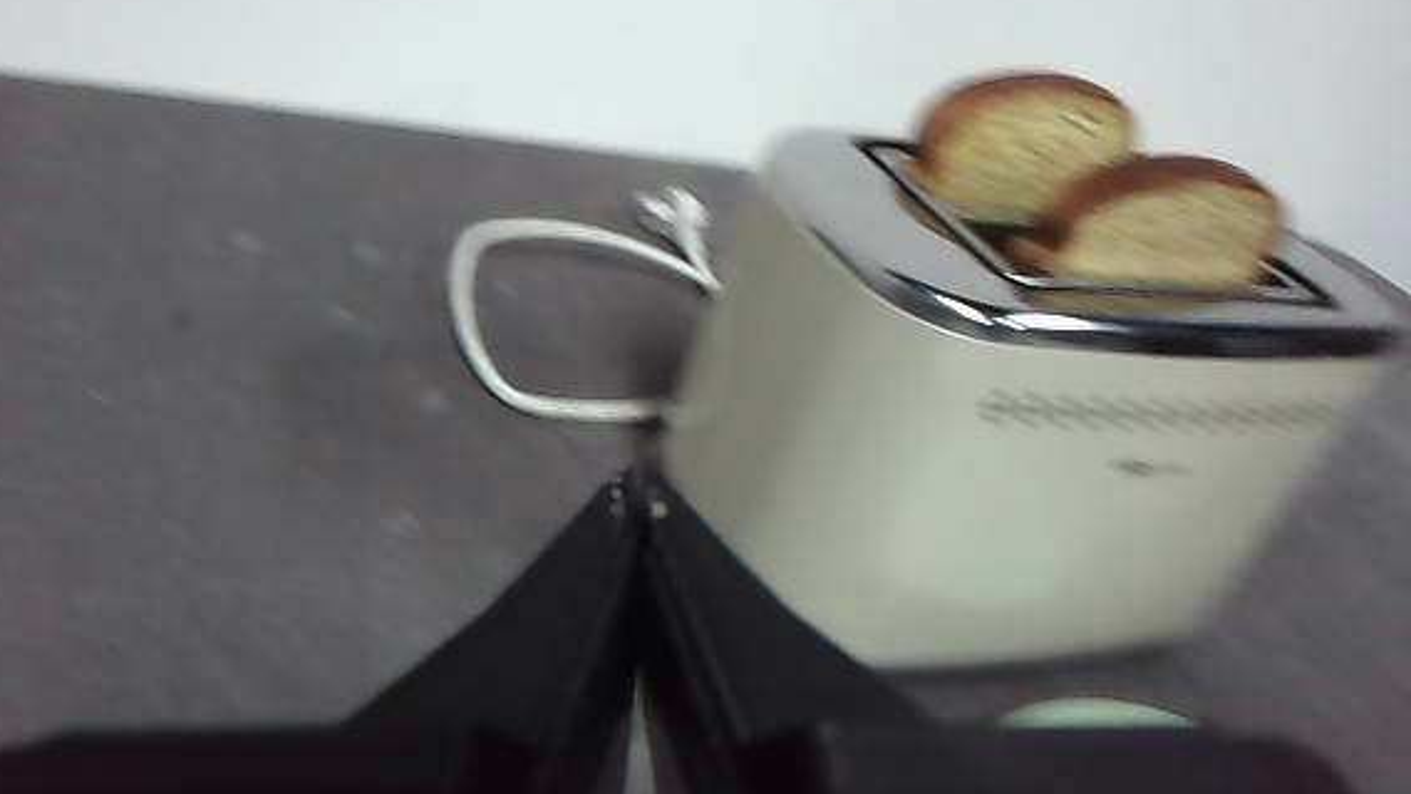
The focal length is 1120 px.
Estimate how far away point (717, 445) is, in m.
0.453
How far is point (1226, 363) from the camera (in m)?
0.386
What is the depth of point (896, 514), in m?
0.391
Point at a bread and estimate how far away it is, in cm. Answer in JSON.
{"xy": [1005, 142], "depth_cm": 44.3}
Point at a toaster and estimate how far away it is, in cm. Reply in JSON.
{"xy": [978, 460], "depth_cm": 37.8}
